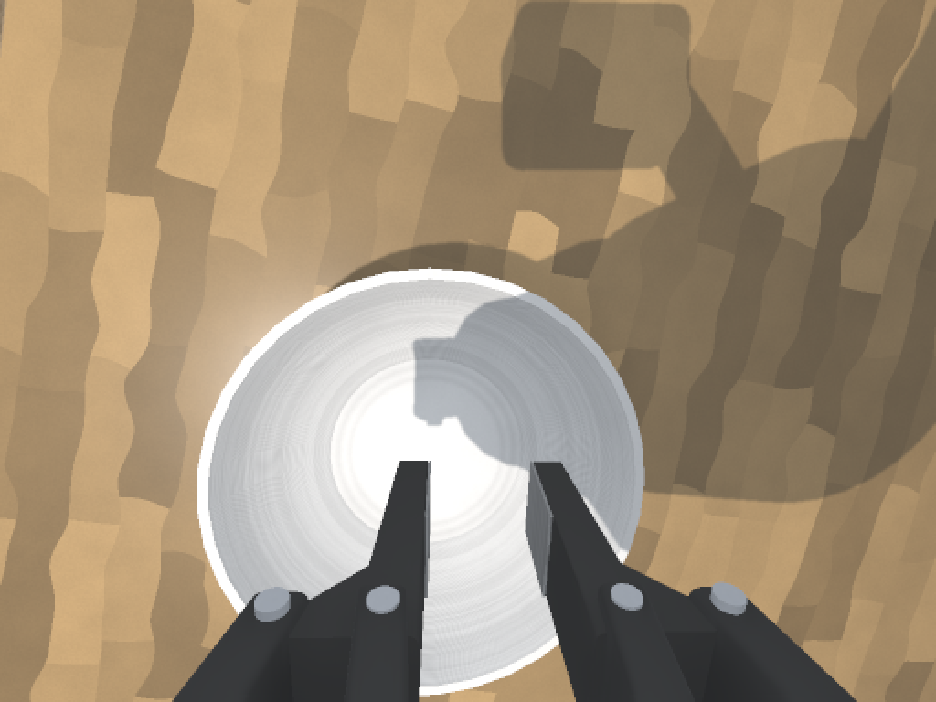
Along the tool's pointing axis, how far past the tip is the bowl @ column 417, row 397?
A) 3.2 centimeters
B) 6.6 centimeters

B

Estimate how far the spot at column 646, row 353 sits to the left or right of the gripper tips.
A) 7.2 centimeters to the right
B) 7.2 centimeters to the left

A

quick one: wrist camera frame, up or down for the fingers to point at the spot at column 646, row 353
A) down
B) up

B

